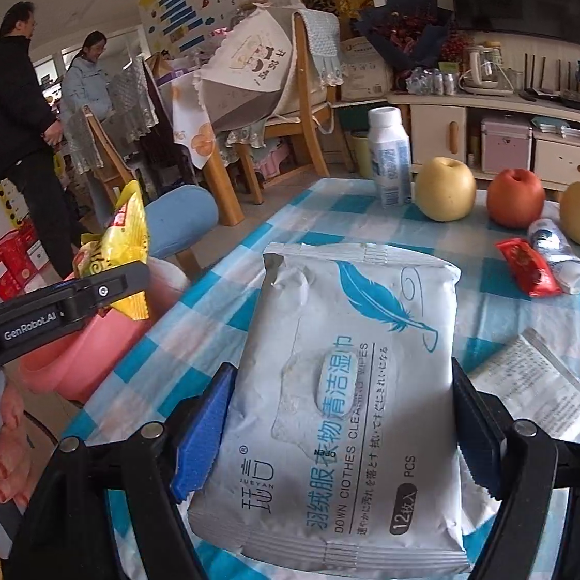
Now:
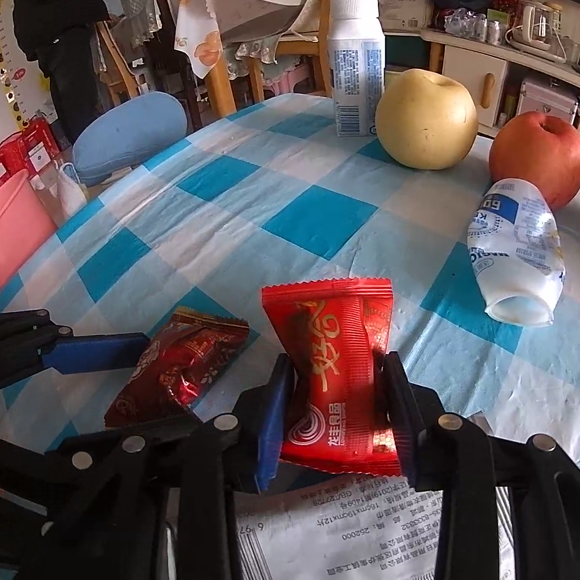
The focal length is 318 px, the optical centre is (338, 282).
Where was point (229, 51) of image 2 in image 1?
[219, 140]
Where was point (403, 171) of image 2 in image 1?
[438, 225]
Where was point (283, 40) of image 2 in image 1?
[269, 124]
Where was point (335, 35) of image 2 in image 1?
[378, 139]
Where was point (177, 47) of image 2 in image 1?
[176, 140]
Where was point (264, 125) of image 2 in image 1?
[323, 207]
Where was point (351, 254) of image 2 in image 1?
hidden
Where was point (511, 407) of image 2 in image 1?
[539, 323]
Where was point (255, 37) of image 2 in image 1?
[242, 125]
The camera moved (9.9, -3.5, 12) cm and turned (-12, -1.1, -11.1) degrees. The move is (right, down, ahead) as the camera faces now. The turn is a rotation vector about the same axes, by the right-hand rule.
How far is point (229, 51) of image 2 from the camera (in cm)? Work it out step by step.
In image 1: (219, 140)
Lens distortion: too large to triangulate
Depth by eye ≈ 106.0 cm
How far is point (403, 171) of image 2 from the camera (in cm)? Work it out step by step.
In image 1: (438, 225)
Lens distortion: too large to triangulate
Depth by eye ≈ 23.1 cm
